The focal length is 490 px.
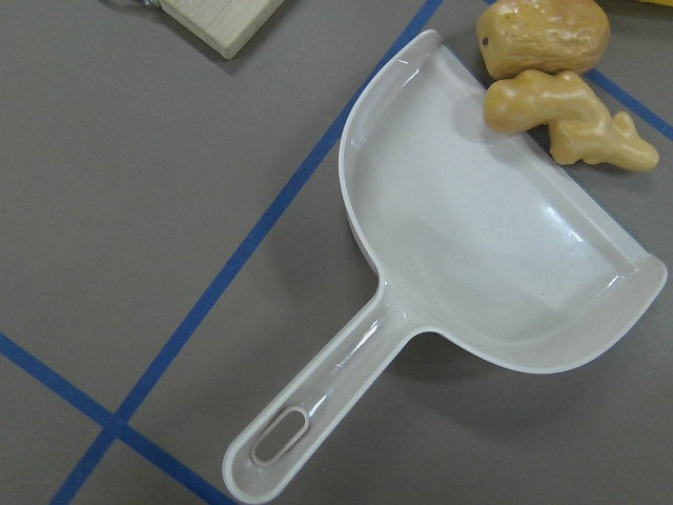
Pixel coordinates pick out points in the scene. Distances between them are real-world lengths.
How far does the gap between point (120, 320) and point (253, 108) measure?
0.167 meters

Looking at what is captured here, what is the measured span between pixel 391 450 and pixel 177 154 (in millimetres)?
244

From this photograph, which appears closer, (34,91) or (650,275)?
(34,91)

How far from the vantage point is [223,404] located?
1.031ft

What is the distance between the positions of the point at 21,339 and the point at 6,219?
0.078m

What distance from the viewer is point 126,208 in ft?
1.062

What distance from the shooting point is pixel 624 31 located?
375 mm

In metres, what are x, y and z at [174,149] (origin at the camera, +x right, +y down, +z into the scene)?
(-0.110, -0.071, 0.331)

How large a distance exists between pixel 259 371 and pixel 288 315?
41 millimetres

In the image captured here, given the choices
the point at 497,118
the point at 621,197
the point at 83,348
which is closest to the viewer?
the point at 83,348

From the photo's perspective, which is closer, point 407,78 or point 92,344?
point 92,344

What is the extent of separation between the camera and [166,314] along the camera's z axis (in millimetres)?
318

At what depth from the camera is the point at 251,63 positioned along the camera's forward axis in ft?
1.127

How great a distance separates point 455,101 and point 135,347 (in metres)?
0.277

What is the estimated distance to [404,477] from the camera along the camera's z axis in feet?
1.049

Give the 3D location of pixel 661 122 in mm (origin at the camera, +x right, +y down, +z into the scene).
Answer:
(246, -100, 368)

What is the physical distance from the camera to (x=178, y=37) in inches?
13.40

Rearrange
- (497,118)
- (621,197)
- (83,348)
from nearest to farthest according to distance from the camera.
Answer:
1. (83,348)
2. (497,118)
3. (621,197)

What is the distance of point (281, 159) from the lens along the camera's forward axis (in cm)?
33.8

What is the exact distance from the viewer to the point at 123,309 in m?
0.316

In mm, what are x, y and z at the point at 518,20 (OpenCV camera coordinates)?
(120, -155, 323)

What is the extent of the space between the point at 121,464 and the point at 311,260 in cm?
17.5
